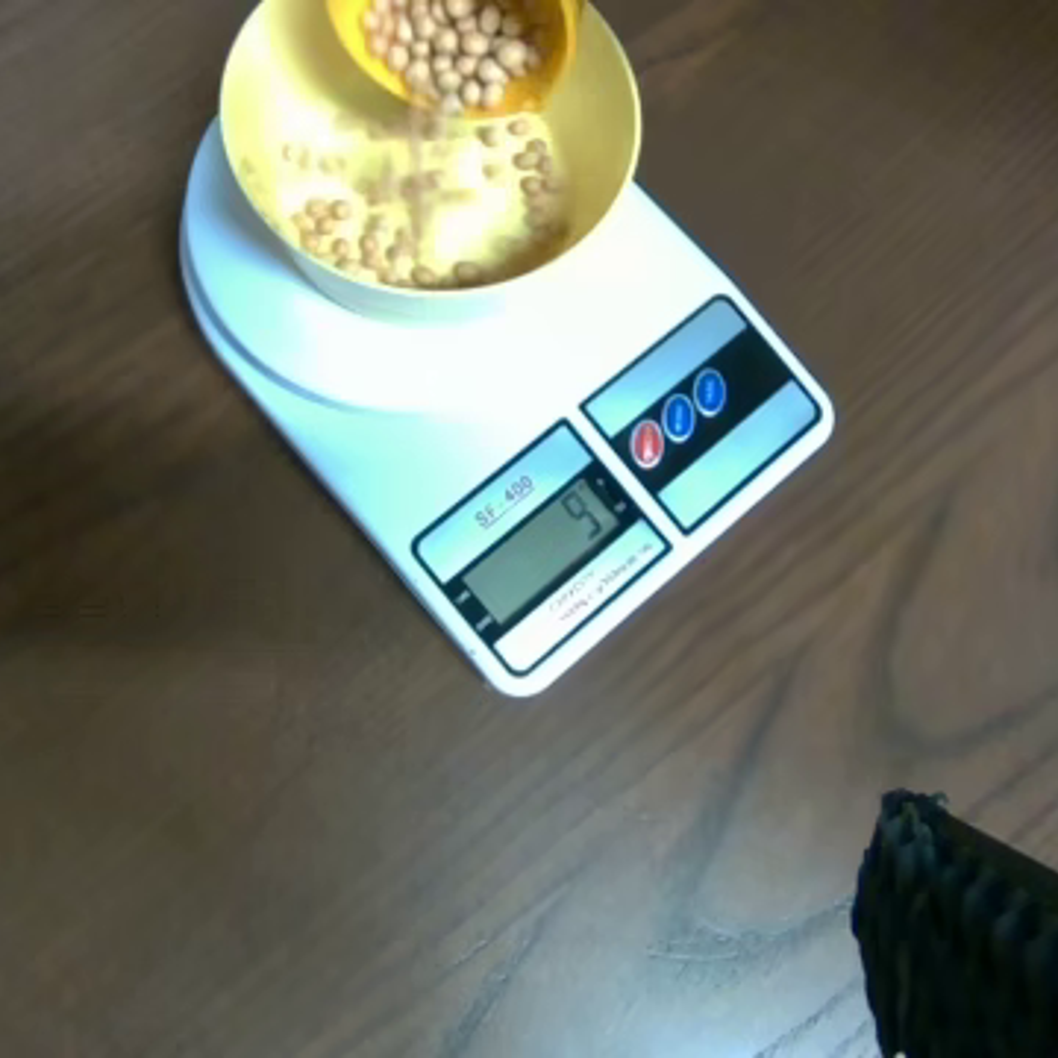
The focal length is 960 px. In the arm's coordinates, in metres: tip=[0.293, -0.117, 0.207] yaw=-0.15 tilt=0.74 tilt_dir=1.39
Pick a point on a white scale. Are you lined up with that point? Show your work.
White scale: pixel (545, 442)
Spot straight below the gripper: (394, 827)
Offset right in the image ≈ 0.048 m
Offset up in the image ≈ 0.120 m
Image right, in the arm's axes = (cos(yaw), sin(yaw)) = (cos(-0.15), sin(-0.15)) = (0.989, -0.149)
Image up, in the arm's axes = (-sin(yaw), cos(yaw)) = (0.149, 0.989)
Move = offset right × image right + offset up × image up = 0.048 × (0.989, -0.149) + 0.120 × (0.149, 0.989) = (0.065, 0.112) m
Target = tip + move = (0.293, -0.117) + (0.065, 0.112) = (0.358, -0.005) m
Distance to move = √(0.065² + 0.112²) = 0.129 m
Lined up (within 0.02 m)? 0.129 ≥ 0.02, so no
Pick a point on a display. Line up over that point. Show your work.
Display: pixel (545, 548)
Spot straight below the gripper: (394, 827)
Offset right in the image ≈ 0.047 m
Offset up in the image ≈ 0.086 m
Image right, in the arm's axes = (cos(yaw), sin(yaw)) = (cos(-0.15), sin(-0.15)) = (0.989, -0.149)
Image up, in the arm's axes = (-sin(yaw), cos(yaw)) = (0.149, 0.989)
Move = offset right × image right + offset up × image up = 0.047 × (0.989, -0.149) + 0.086 × (0.149, 0.989) = (0.059, 0.078) m
Target = tip + move = (0.293, -0.117) + (0.059, 0.078) = (0.352, -0.039) m
Distance to move = √(0.059² + 0.078²) = 0.098 m
Already lined up (within 0.02 m)? 0.098 ≥ 0.02, so no
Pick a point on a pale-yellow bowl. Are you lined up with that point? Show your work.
Pale-yellow bowl: pixel (304, 98)
Spot straight below the gripper: (394, 827)
Offset right in the image ≈ -0.031 m
Offset up in the image ≈ 0.220 m
Image right, in the arm's axes = (cos(yaw), sin(yaw)) = (cos(-0.15), sin(-0.15)) = (0.989, -0.149)
Image up, in the arm's axes = (-sin(yaw), cos(yaw)) = (0.149, 0.989)
Move = offset right × image right + offset up × image up = -0.031 × (0.989, -0.149) + 0.220 × (0.149, 0.989) = (0.002, 0.222) m
Target = tip + move = (0.293, -0.117) + (0.002, 0.222) = (0.295, 0.105) m
Distance to move = √(0.002² + 0.222²) = 0.222 m
Lined up (within 0.02 m)? 0.222 ≥ 0.02, so no
